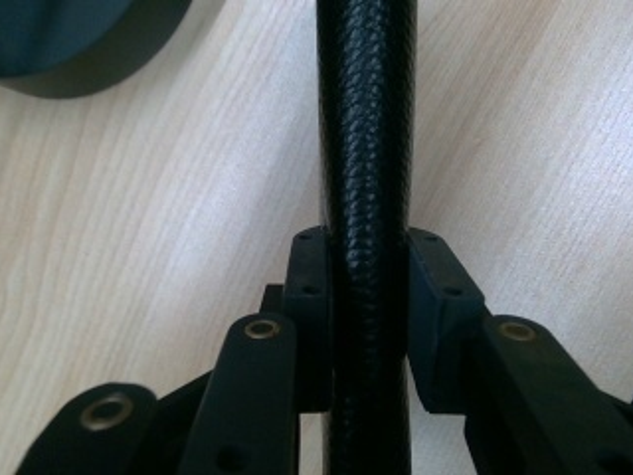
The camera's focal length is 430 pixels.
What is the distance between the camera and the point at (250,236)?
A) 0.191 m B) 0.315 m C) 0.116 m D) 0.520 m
A

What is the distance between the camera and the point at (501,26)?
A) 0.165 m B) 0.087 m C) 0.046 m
A

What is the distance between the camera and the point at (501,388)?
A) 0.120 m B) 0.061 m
B

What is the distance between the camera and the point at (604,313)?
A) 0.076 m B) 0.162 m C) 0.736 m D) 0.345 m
B

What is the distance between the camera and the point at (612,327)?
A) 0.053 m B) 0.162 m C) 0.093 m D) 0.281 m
B

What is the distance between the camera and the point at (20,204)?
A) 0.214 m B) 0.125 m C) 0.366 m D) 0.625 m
A

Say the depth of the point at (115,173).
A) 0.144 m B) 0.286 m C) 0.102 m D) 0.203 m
D

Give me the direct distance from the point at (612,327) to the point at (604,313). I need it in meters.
0.006 m

